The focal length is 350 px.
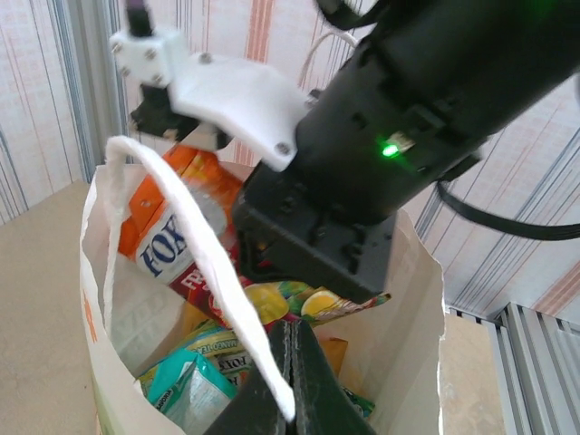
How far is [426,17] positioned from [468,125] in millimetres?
33

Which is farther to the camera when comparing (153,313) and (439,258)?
(439,258)

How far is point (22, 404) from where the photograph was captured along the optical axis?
332mm

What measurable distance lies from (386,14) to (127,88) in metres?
0.55

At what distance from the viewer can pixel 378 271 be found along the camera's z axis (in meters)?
0.14

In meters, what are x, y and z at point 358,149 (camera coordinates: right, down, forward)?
(0.025, -0.023, 0.121)

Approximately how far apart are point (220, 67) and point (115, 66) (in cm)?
47.5

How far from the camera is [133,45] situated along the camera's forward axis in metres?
0.12

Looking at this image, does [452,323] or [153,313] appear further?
[452,323]

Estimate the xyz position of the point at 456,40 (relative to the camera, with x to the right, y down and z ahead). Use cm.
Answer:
(4.4, -4.6, 9.1)

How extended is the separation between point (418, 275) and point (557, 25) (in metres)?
0.16

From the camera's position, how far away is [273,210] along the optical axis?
128 mm

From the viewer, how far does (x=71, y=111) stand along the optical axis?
21.58 inches

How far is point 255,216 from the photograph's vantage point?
0.12 metres

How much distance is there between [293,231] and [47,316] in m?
0.41

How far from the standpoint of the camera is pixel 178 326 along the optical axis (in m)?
0.32

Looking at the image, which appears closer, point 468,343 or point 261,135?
point 261,135

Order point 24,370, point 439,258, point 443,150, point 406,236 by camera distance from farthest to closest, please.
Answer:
point 439,258 → point 24,370 → point 406,236 → point 443,150

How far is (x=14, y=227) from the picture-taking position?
502 mm

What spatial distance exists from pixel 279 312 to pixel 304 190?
4.41 inches

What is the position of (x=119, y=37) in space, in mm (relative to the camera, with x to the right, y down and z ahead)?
(-59, -62, 122)

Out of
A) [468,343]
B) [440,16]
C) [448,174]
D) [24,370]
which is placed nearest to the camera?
[440,16]

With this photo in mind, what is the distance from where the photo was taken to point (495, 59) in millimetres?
90
